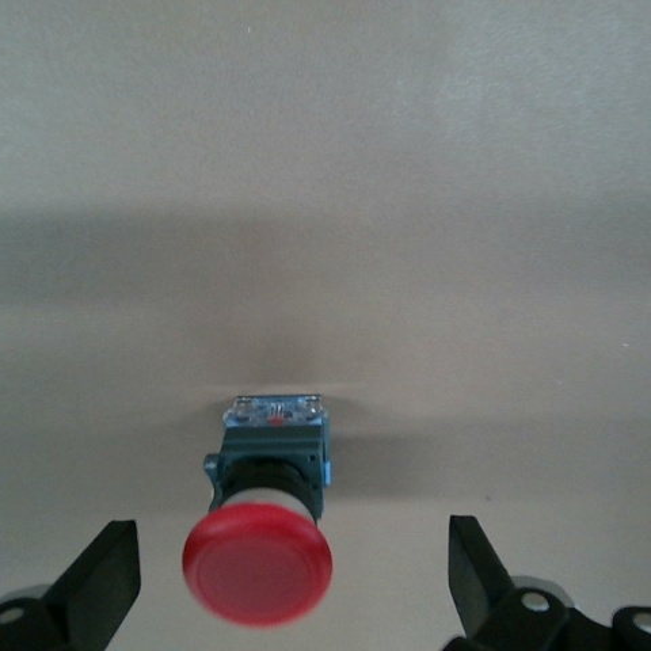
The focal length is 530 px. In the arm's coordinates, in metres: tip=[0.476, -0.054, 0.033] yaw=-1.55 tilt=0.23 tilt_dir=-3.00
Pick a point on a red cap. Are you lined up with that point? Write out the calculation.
Red cap: at (258, 559)
Where the gripper would land: (296, 530)
Error right in the image ≈ -0.009 m
Error up in the image ≈ 0.015 m (measured in the arm's xy plane; from this camera angle, the point appears below the landing spot)
Image right, in the arm's axes = (cos(yaw), sin(yaw)) = (cos(-1.55), sin(-1.55)) = (0.021, -1.000)
Image up, in the arm's axes = (-sin(yaw), cos(yaw)) = (1.000, 0.021)
Move = error right × image right + error up × image up = -0.009 × (0.021, -1.000) + 0.015 × (1.000, 0.021) = (0.015, 0.009) m
New position = tip + move = (0.476, -0.054) + (0.015, 0.009) = (0.491, -0.045) m
Distance to move = √(0.015² + 0.009²) = 0.017 m
Lined up (within 0.02 m)? 0.017 < 0.02, so yes
